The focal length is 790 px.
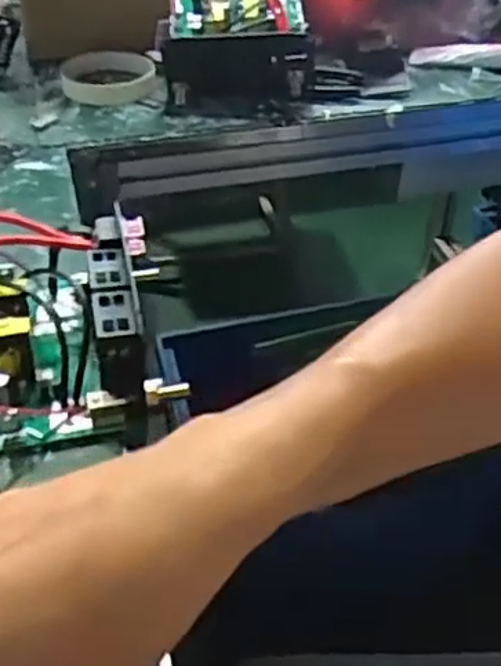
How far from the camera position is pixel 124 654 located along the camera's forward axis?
24.9 cm

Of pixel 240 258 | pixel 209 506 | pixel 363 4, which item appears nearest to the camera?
pixel 209 506

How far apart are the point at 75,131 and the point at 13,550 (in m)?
0.47

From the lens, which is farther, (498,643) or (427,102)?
(498,643)

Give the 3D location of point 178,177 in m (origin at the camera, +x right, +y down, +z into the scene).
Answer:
(-0.064, -0.139, 0.695)

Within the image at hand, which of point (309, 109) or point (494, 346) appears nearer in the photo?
point (494, 346)

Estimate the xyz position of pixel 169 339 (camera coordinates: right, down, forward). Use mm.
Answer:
(-117, 7, 1162)

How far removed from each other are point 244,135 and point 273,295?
3.211ft

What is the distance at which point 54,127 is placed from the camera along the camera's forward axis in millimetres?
654

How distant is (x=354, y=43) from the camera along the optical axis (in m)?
0.80

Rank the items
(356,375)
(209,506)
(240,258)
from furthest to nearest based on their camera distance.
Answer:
(240,258), (356,375), (209,506)

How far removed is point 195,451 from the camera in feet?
0.86

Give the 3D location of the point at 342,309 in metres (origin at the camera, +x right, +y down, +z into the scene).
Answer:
(0.145, -0.038, 1.233)

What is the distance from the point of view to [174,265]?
164.2 cm

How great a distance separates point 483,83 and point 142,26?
0.34 m

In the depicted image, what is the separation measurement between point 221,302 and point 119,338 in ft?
4.02

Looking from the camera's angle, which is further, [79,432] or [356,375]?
[79,432]

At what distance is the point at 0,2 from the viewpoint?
0.84m

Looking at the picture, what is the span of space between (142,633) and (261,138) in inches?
19.95

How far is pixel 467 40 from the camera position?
0.78 m

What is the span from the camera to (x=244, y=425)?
0.27 metres

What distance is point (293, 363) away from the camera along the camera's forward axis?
1.16 m

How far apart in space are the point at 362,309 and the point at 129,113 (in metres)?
0.65
